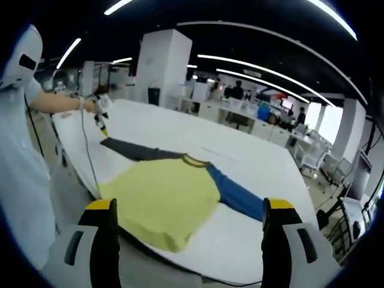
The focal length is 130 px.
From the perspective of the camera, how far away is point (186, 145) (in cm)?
71.4

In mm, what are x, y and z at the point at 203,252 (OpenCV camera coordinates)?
(33, 265, 225)

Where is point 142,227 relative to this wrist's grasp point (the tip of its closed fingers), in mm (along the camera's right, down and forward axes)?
(-132, 158, 131)

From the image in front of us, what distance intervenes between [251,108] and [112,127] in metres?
2.40

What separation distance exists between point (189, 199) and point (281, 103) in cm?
540.3

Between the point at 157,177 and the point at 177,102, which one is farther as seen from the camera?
the point at 177,102

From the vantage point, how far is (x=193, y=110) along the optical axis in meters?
4.06

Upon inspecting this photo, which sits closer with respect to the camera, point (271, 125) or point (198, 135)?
point (198, 135)

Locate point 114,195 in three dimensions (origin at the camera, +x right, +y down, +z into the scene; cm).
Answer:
(-23.6, 16.0, 32.6)

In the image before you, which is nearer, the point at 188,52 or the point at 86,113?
the point at 86,113

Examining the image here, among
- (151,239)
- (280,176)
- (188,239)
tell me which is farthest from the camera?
(280,176)

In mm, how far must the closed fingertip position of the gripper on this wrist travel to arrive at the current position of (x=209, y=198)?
296

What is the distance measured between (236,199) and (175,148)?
15.60 inches

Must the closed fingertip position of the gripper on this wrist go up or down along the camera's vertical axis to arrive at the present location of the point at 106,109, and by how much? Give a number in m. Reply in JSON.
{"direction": "up", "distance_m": 0.210}

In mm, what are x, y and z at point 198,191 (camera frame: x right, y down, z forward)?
(32, 162, 421)

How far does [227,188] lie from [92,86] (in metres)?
6.85

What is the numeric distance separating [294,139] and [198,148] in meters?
3.70

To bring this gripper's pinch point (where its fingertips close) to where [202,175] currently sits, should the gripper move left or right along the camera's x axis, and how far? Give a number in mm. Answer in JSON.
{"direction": "right", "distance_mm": 38}

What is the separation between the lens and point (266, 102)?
497.7 cm

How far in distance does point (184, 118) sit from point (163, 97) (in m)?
2.00

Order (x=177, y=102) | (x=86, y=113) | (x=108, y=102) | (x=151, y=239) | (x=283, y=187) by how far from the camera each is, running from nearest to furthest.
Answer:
(x=151, y=239)
(x=108, y=102)
(x=283, y=187)
(x=86, y=113)
(x=177, y=102)

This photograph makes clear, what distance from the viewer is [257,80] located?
514.8 centimetres

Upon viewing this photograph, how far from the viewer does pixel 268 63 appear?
336.0cm

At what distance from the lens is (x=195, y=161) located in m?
0.58

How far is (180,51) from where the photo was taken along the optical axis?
267.8 centimetres

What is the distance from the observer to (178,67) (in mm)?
2904

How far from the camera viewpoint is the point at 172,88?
3.04 m
